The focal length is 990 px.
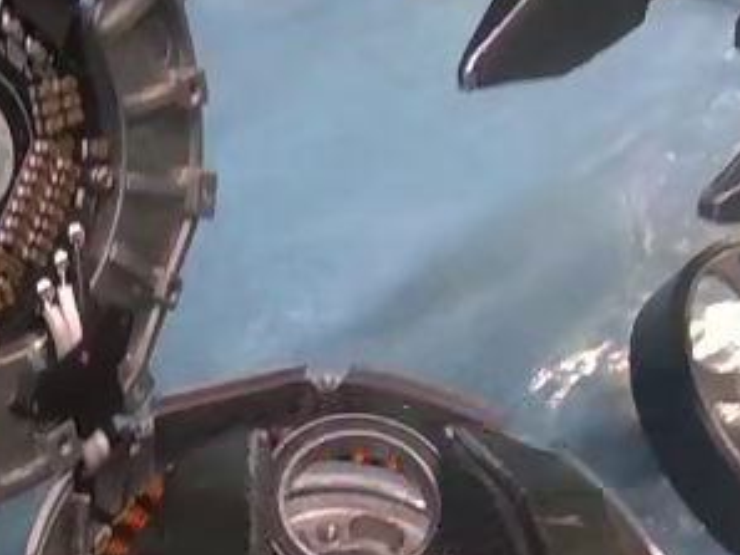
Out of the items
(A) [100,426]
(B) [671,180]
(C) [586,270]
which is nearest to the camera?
(A) [100,426]

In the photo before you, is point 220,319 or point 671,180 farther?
point 671,180

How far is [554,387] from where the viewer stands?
0.766ft

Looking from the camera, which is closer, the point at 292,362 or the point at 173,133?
the point at 173,133

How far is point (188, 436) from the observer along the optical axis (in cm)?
15.5

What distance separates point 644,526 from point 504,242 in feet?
0.319

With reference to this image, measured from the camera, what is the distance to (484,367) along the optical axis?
23.3cm

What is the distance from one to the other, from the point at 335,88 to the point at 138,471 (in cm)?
20.3

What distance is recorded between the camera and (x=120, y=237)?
0.144 meters

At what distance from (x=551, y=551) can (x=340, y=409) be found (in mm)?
100

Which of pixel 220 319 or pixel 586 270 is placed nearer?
pixel 220 319

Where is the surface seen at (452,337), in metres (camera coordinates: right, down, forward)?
(0.019, 0.015, 0.239)

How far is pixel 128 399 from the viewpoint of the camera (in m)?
0.144

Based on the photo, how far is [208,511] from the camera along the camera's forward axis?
0.077 m

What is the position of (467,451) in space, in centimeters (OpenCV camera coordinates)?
(0.9, 1.7, 9.7)

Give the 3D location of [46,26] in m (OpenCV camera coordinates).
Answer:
(-0.043, -0.033, 0.129)

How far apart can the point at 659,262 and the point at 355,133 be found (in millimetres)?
96

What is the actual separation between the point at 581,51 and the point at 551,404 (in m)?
0.077

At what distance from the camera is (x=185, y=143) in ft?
0.508

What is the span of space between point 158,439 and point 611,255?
171mm

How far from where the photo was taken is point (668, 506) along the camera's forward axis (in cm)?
20.9

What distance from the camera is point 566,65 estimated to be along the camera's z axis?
0.204 metres

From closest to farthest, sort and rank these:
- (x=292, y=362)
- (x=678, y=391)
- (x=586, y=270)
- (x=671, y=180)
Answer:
(x=678, y=391)
(x=292, y=362)
(x=586, y=270)
(x=671, y=180)
